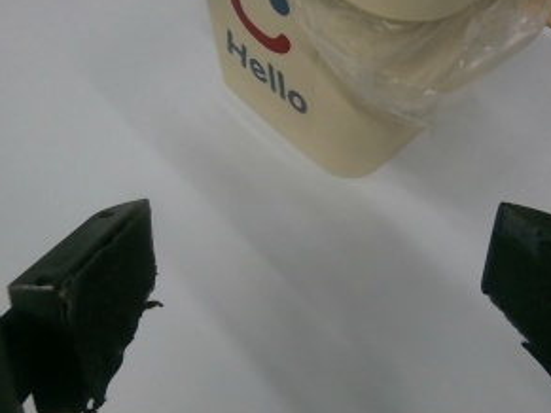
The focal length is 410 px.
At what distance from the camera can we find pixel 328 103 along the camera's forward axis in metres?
0.212

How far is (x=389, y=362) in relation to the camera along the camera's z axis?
8.53 inches

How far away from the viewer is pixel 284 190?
0.262m

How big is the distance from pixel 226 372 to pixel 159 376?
34 mm

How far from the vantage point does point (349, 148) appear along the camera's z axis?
236 mm

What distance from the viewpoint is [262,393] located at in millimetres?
210

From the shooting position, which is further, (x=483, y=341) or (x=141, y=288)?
(x=483, y=341)

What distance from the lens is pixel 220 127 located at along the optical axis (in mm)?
283

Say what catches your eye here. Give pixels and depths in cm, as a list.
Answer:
- bin (322,110): 22.1 cm
- crumpled liner (455,42): 17.1 cm

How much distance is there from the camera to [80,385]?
0.221 feet

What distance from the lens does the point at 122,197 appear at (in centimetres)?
25.8

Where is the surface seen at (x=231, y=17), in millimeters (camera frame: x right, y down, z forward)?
(-24, -104, 227)

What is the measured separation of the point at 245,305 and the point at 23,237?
0.458 ft

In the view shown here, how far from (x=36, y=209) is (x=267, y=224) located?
143 mm

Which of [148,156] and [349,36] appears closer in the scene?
[349,36]

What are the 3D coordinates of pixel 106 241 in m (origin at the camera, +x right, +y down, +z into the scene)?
(-0.031, 0.006, 0.076)

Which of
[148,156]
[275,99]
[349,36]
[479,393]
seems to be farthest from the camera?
[148,156]

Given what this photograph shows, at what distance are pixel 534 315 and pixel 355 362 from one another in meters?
0.151
